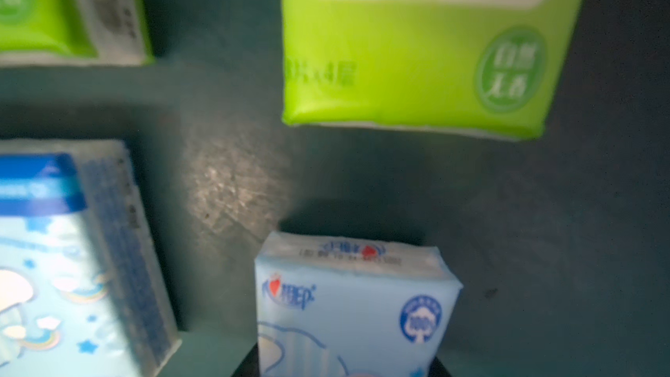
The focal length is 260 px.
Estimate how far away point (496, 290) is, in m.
0.096
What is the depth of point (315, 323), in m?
0.066
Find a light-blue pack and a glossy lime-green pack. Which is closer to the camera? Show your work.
Light-blue pack: pixel (342, 373), depth ≈ 7.0 cm
Glossy lime-green pack: pixel (431, 57), depth ≈ 4.9 cm
Compare the depths: 4.9 < 7.0
Closer to the camera: glossy lime-green pack
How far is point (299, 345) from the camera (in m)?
0.068
